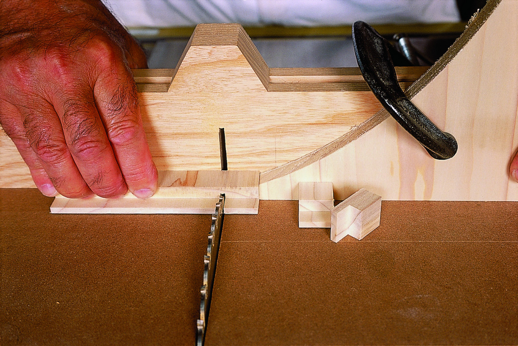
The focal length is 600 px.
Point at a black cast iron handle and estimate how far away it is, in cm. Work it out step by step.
Position in the image: (393, 93)
Edge pixels: (353, 25), (443, 158)
Size in pixels = √((443 - 353)² + (158 - 25)²) = 161 px
Real size ≈ 9.1 cm
Depth = focal length · real size / size in pixels = 600 · 9.1 / 161 = 33.9 cm
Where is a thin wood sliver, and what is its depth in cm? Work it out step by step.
Position in the image: (178, 195)
Edge pixels: (50, 209), (257, 187)
Size in pixels = √((257 - 50)² + (209 - 187)²) = 208 px
Real size ≈ 13.6 cm
Depth = focal length · real size / size in pixels = 600 · 13.6 / 208 = 39.2 cm
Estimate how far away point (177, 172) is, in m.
0.405
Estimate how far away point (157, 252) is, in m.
0.361
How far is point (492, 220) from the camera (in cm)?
37.5
